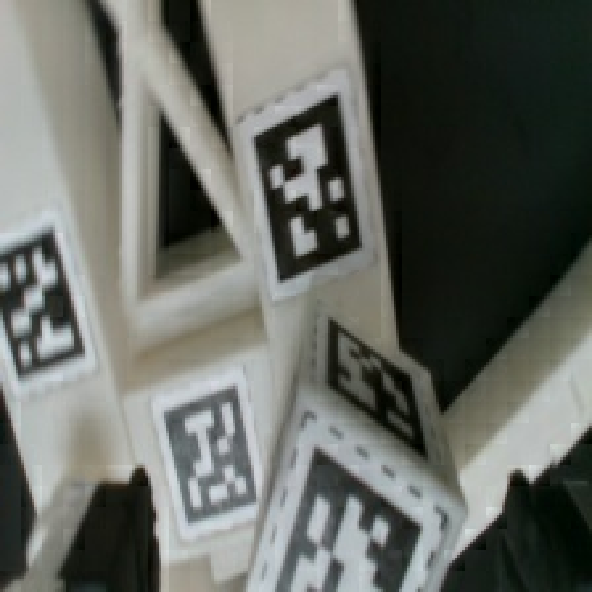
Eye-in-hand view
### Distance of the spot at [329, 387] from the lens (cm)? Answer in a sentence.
The distance from the camera to the spot at [329, 387] is 7.2 cm.

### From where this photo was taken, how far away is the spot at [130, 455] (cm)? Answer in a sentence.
The z-distance from the camera to the spot at [130, 455] is 10.8 cm.

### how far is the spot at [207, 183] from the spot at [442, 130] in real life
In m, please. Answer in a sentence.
The spot at [442, 130] and the spot at [207, 183] sit about 0.120 m from each other.

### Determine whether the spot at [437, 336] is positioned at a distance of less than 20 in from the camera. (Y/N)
Y

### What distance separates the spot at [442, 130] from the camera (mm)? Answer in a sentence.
The spot at [442, 130] is at a depth of 184 mm.

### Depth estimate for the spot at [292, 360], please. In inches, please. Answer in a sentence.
The estimated depth of the spot at [292, 360] from the camera is 3.9 in.

